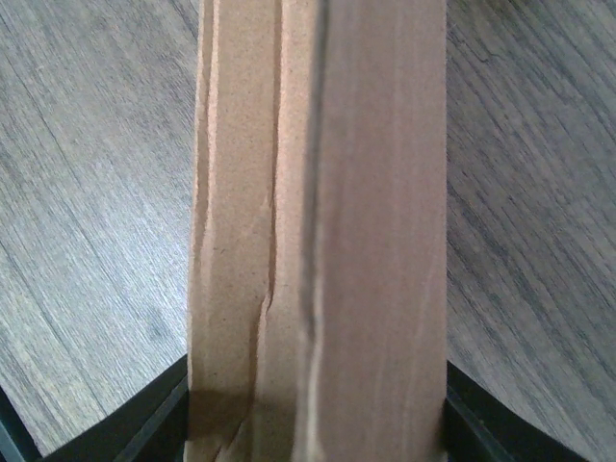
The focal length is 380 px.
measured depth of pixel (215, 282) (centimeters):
7.3
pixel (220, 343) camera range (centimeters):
7.4
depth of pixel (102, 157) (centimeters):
18.2
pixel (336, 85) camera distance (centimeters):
6.8
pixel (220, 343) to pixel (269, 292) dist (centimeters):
1.4
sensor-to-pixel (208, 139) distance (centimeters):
7.5
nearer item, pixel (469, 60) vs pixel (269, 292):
pixel (269, 292)
